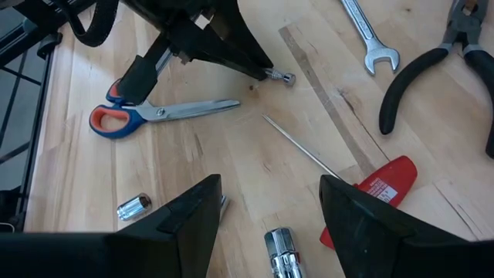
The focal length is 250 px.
Input: Suppose the scissors at column 136, row 114 and the thin metal rod at column 307, row 153 switched positions. On which side of the thin metal rod at column 307, row 153 would the scissors at column 136, row 114 then be, right or left?
A: left
B: right
Output: B
Input: Would shifting the thin metal rod at column 307, row 153 to the right, in the camera's view, reduce its clearance from the scissors at column 136, row 114?
A: no
B: yes
Output: A
